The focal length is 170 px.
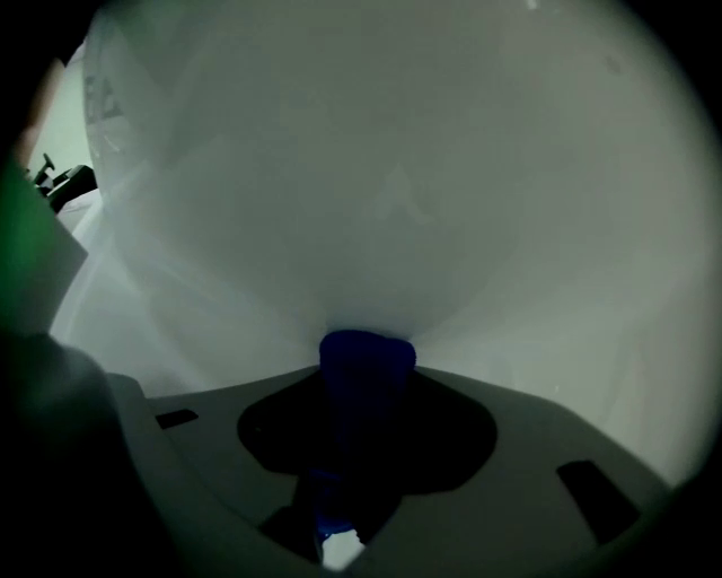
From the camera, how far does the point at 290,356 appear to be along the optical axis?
0.085 meters
